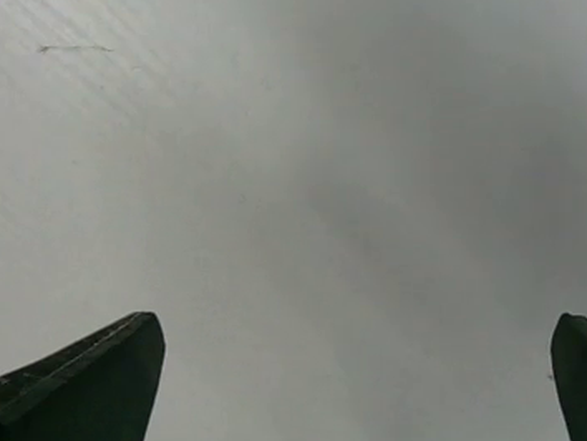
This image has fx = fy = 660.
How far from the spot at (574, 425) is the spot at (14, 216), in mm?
~189 mm
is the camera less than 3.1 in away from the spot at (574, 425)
no
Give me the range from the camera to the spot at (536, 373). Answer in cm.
~25.1 cm
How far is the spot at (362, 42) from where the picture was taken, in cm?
~19.9 cm
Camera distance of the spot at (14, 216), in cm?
~23.2 cm
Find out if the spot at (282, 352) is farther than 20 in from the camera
no
